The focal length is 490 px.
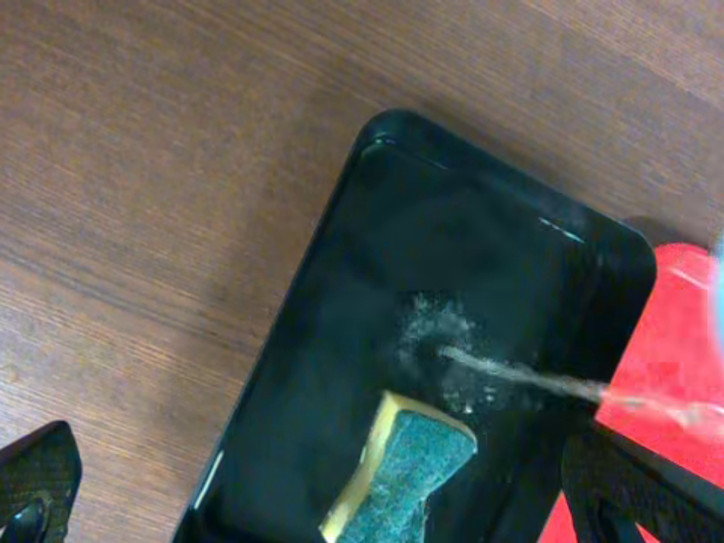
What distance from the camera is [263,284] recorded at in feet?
0.92

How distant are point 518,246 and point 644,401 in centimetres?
13.8

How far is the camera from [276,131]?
11.02 inches

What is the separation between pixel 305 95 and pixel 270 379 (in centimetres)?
16.6

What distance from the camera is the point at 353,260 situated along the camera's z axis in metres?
0.29

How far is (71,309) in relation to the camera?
0.26 meters

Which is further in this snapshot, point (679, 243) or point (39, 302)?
point (679, 243)

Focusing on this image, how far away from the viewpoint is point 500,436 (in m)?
0.31

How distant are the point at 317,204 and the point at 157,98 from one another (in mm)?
107

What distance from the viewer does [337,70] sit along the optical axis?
286mm

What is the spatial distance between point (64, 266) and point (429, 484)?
0.24m

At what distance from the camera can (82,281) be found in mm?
259

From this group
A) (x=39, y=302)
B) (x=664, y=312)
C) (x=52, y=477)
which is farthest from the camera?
(x=664, y=312)

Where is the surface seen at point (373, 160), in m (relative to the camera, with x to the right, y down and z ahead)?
(0.006, -0.065, 0.288)

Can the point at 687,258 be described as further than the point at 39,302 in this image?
Yes

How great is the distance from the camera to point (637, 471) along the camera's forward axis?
7.7cm

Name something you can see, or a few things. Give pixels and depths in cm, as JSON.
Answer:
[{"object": "green-and-yellow sponge", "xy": [409, 471], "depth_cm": 27.1}, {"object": "thin yellowish stream", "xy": [519, 376], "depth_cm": 31.4}, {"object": "black tray", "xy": [290, 376], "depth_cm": 28.3}]

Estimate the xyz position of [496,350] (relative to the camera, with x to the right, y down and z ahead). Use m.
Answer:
(0.083, 0.049, 0.310)
